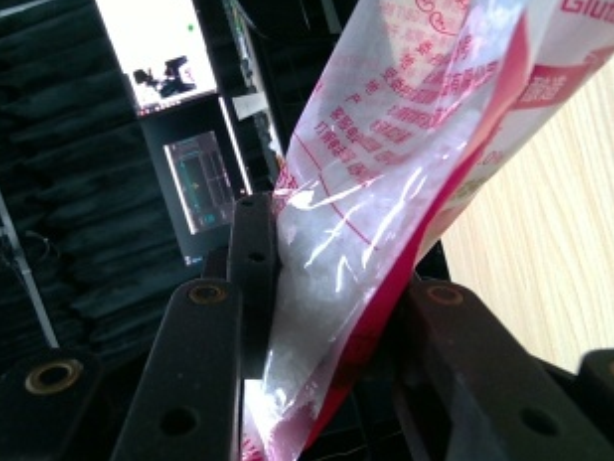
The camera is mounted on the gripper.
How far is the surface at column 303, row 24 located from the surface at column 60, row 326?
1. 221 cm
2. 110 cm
1
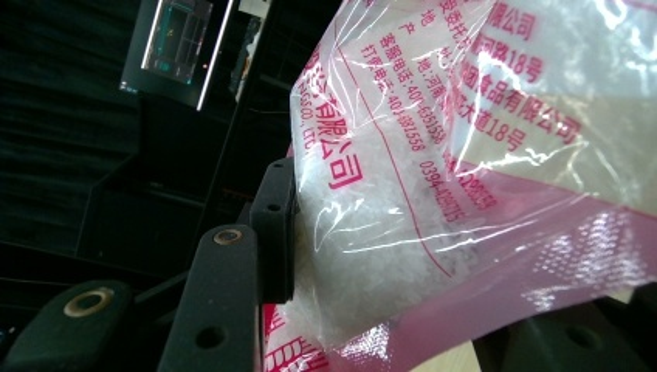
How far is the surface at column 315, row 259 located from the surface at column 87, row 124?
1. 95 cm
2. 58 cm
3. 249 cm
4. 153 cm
3
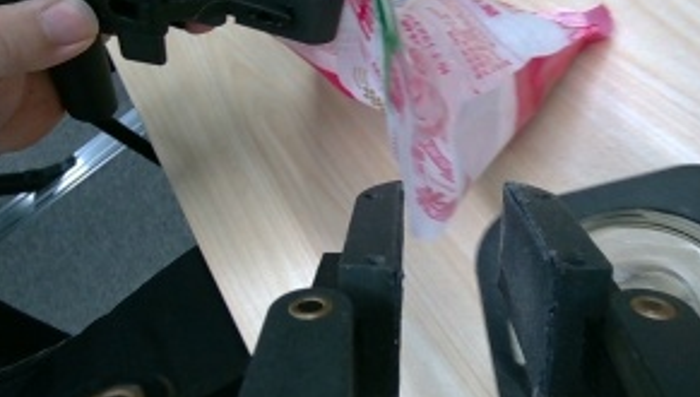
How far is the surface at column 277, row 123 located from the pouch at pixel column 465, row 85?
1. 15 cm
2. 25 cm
1
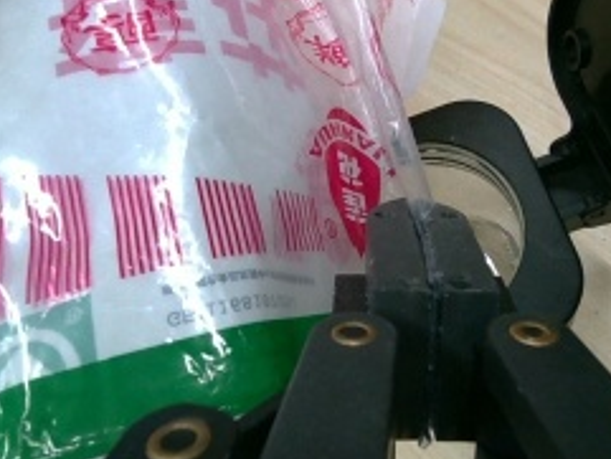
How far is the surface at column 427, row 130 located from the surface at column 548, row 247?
5 cm
